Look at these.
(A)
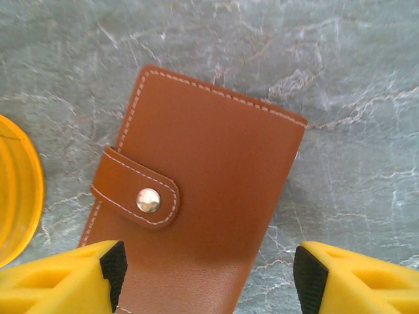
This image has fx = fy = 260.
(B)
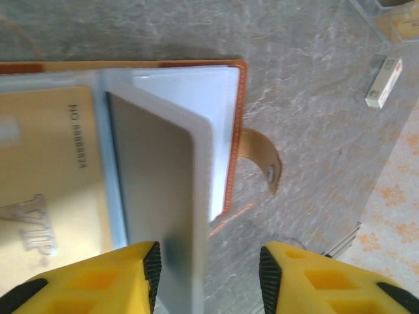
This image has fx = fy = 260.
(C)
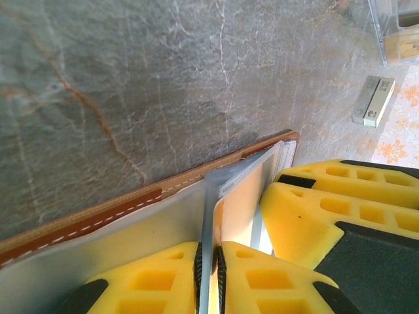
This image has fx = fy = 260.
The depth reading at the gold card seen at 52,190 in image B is 3.6 inches.
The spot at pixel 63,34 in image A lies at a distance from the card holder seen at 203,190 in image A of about 4.5 inches.
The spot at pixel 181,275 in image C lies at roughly 2.6 inches from the camera.
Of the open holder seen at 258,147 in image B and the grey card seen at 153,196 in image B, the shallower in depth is the grey card.
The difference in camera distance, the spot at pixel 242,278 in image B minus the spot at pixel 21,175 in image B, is 7.6 inches.
